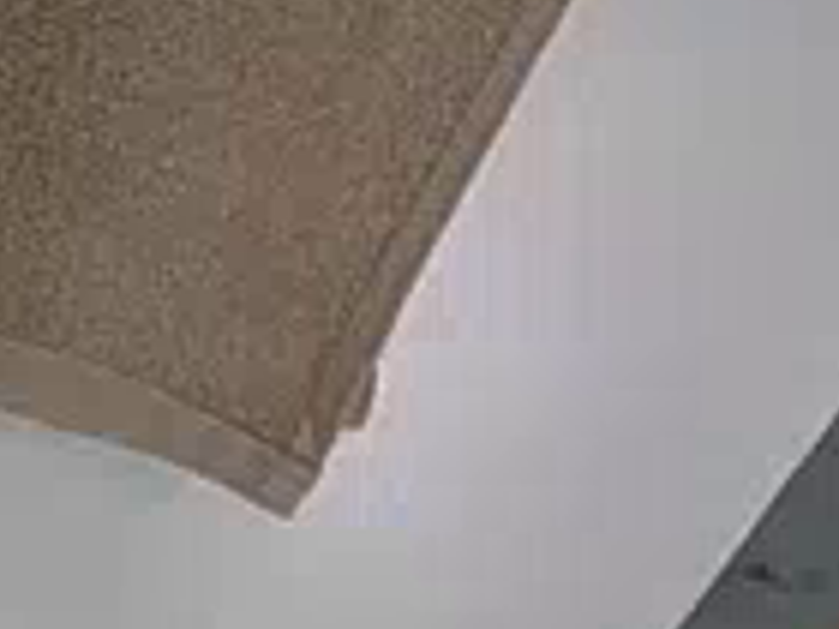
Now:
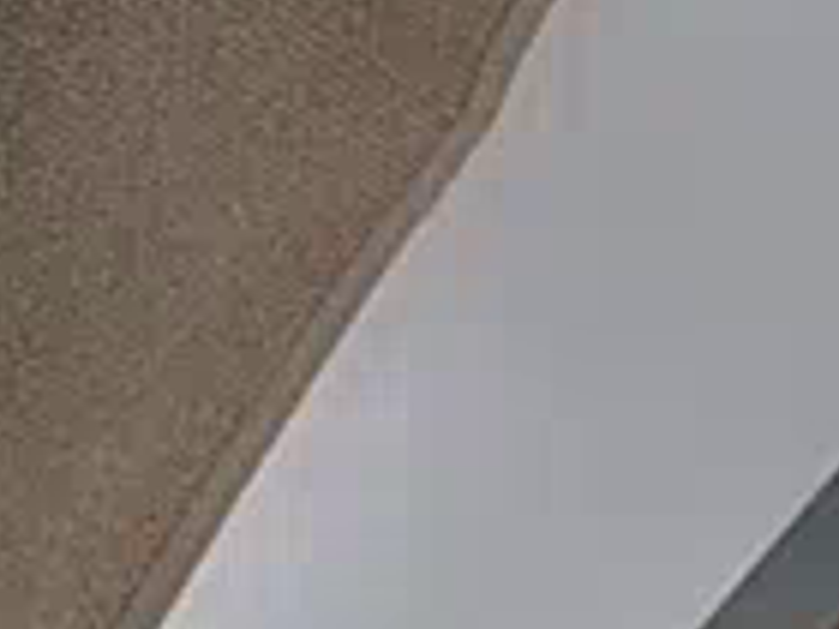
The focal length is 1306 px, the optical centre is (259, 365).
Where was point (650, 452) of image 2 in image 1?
out of view
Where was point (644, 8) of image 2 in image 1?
out of view
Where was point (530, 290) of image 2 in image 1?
out of view
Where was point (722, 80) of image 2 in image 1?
out of view
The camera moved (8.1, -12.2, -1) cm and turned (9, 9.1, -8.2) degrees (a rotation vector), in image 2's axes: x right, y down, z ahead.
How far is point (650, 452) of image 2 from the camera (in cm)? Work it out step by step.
In image 1: out of view, so can't triangulate
Depth: about 33.1 cm
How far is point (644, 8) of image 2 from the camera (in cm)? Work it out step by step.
In image 1: out of view, so can't triangulate
Depth: about 26.5 cm
